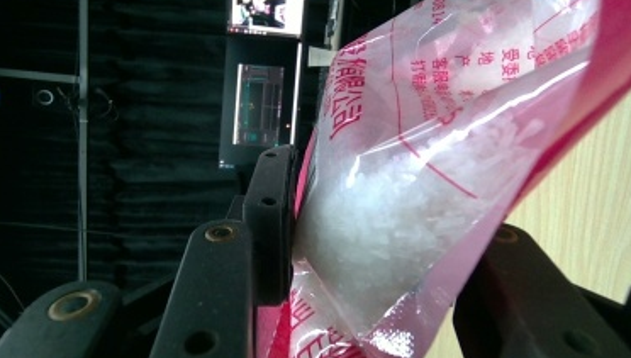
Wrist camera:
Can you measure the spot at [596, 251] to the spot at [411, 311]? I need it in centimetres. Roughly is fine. ~26 centimetres
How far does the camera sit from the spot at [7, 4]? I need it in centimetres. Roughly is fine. ~191 centimetres
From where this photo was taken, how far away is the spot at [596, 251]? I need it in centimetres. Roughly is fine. ~26 centimetres
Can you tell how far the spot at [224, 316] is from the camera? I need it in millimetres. ~55 millimetres
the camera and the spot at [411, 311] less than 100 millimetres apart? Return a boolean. true
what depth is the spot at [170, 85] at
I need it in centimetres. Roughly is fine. ~202 centimetres
